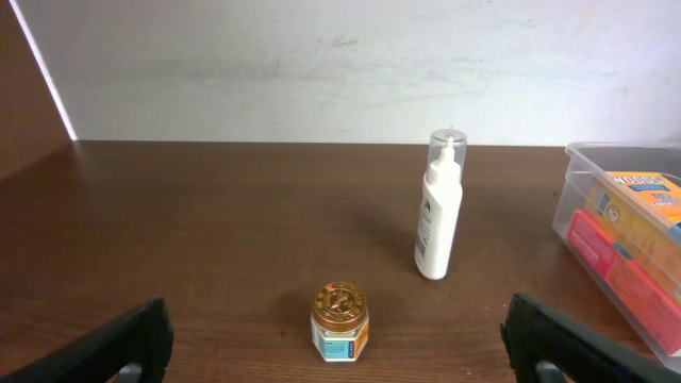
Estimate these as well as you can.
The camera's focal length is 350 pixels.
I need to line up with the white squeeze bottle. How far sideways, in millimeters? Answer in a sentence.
My estimate is 85 mm to the right.

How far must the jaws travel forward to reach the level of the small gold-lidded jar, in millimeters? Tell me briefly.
Approx. 111 mm.

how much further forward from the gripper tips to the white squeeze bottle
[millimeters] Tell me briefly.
195 mm along the approach axis.

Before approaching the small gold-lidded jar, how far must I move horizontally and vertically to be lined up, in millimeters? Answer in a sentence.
That's 3 mm to the left and 118 mm down.

